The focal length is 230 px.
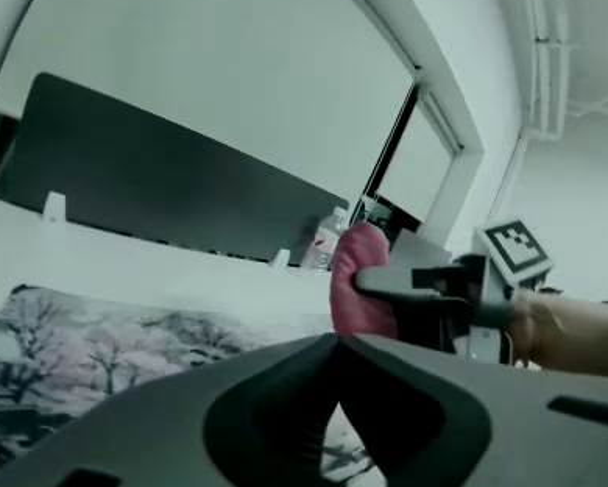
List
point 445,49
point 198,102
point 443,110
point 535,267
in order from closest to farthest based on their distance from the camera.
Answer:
point 535,267
point 198,102
point 445,49
point 443,110

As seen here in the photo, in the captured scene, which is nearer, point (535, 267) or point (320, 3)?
point (535, 267)

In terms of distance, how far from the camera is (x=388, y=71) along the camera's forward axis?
787 mm

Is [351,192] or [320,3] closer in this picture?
[320,3]

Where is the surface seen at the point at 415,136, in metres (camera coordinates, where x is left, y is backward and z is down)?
(-0.611, -1.133, -0.596)

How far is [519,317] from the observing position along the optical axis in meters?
0.155

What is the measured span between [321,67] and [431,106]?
80.0 centimetres

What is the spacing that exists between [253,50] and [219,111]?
0.647 ft

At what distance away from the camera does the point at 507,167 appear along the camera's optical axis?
6.369ft

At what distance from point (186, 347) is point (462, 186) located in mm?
1781

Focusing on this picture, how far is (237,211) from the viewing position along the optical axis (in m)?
0.536

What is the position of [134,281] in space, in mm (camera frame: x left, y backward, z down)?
(274, -349, 65)

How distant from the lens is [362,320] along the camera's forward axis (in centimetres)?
20.0

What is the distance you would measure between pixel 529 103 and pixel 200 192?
308.0cm

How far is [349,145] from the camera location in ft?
2.820

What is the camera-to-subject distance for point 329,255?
64.3 centimetres

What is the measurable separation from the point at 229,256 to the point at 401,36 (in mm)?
1094

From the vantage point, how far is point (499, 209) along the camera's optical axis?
6.536 ft

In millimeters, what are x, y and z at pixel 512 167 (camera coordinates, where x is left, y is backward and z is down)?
(-2282, -1916, -813)

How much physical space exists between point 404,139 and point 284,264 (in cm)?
93.8

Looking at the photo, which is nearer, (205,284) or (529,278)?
(529,278)

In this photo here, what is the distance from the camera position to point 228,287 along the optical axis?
0.468 metres

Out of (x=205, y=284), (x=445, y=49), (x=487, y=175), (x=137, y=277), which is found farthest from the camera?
(x=487, y=175)
